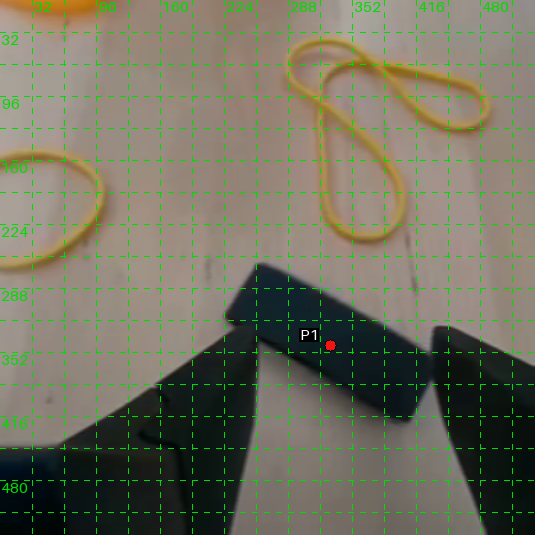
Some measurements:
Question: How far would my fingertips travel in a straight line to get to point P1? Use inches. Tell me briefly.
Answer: approx 1.0 inches

